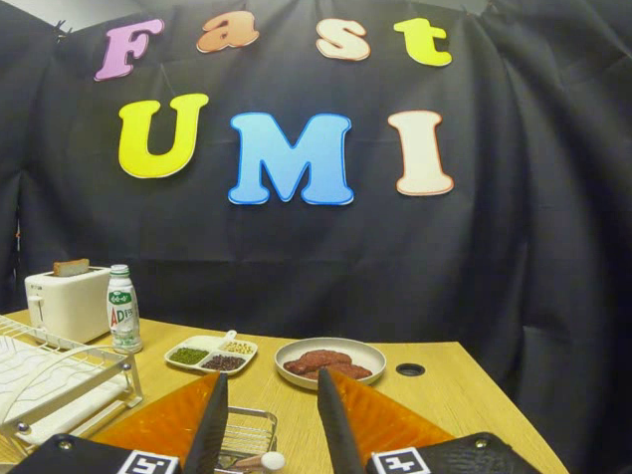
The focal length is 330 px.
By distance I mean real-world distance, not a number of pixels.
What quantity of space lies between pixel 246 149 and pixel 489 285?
0.794 metres

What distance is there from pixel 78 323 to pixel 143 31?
3.655 feet

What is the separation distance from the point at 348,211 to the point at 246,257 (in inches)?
12.06

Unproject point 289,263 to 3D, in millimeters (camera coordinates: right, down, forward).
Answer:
(-70, 80, 859)

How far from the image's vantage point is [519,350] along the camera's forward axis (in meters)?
0.729

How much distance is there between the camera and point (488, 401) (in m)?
0.387

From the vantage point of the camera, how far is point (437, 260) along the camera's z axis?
0.829 meters

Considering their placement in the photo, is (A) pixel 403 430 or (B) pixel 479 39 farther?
(B) pixel 479 39

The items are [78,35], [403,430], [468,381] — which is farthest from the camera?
[78,35]

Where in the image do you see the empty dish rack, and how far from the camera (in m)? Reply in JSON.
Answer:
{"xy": [14, 364], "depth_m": 0.329}

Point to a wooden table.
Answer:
(427, 414)

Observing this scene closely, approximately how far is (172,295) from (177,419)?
0.847 meters

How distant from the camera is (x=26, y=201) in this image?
0.795 m

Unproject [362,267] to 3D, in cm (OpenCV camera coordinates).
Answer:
(12.6, 9.1, 85.9)

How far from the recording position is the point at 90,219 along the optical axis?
0.828 metres

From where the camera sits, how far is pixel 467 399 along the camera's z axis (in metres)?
0.403

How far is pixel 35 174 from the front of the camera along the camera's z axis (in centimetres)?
79.8

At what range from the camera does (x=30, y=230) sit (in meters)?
0.802

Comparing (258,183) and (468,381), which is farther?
(258,183)
